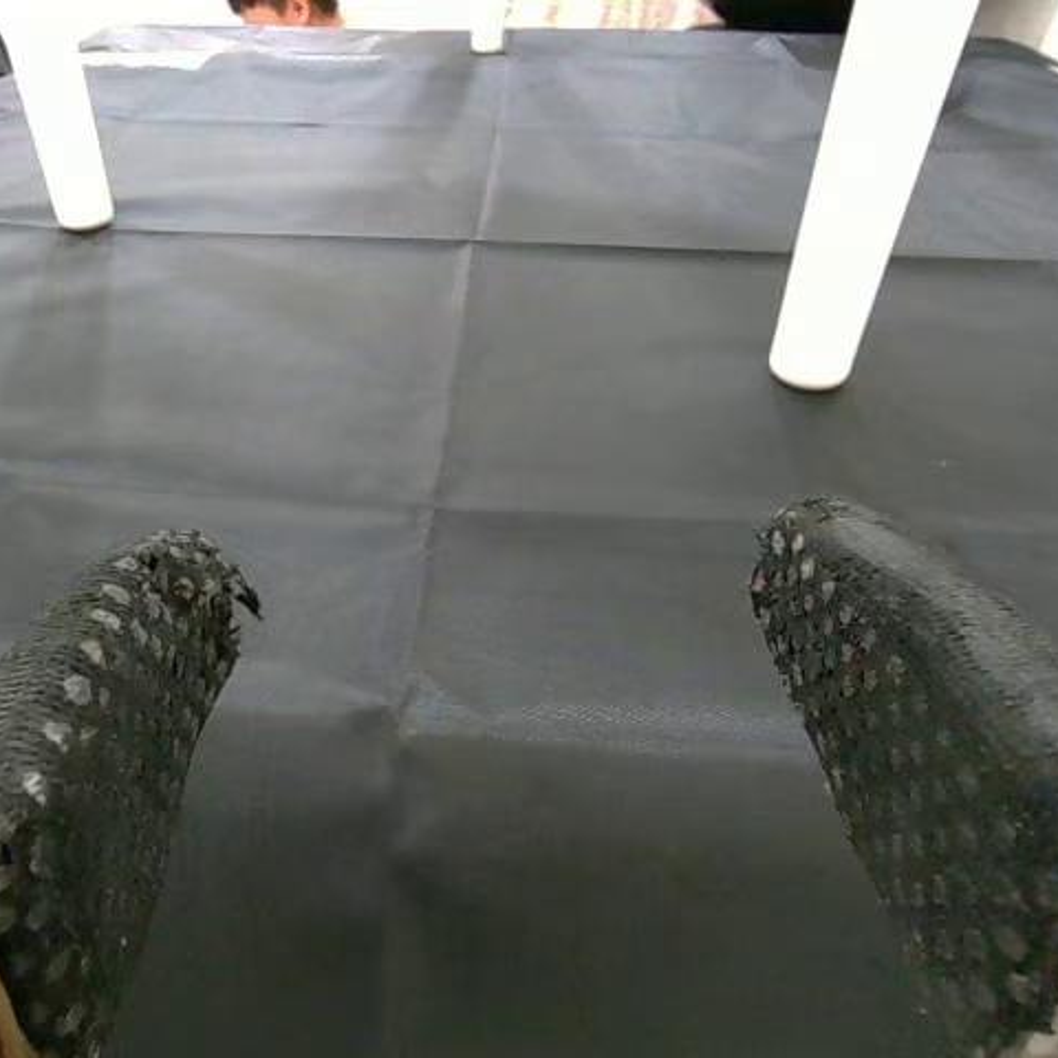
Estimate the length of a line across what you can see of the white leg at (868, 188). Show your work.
True size ≈ 3.1 cm
Edge pixels: (814, 170), (908, 201)
Size in pixels = √((908 - 814)² + (201 - 170)²) = 99 px
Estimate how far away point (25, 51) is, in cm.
37.1
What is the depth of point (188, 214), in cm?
44.7
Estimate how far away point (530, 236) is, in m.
0.424
